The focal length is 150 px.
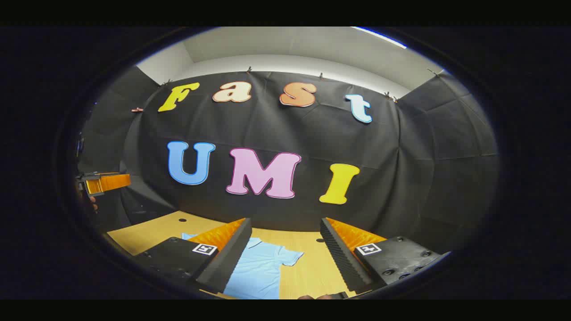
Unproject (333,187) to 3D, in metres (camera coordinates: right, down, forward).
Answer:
(0.262, 0.149, 0.756)

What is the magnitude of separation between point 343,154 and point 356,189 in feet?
0.816

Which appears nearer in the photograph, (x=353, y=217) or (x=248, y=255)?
(x=248, y=255)

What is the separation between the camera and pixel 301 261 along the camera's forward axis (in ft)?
1.795

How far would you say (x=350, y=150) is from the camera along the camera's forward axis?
0.733m

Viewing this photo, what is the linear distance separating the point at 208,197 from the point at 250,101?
0.679 m

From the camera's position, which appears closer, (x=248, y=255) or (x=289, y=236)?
(x=248, y=255)

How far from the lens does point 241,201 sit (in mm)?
757

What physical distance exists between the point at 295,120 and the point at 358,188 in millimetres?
571

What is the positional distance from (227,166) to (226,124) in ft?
0.872

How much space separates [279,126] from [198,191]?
2.096 feet

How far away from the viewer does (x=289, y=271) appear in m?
0.458

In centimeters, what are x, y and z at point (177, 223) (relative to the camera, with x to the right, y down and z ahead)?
(-71.7, 44.6, 65.7)

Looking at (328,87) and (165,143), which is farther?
(328,87)

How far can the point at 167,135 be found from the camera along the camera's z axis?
61.7 cm

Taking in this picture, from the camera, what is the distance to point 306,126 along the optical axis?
705 millimetres

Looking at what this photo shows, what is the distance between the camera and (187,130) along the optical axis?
2.202ft

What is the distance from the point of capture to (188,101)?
662 millimetres

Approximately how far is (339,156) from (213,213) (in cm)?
85.7

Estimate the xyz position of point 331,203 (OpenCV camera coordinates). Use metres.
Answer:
(0.266, 0.265, 0.773)

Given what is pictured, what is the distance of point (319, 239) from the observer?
0.797 m
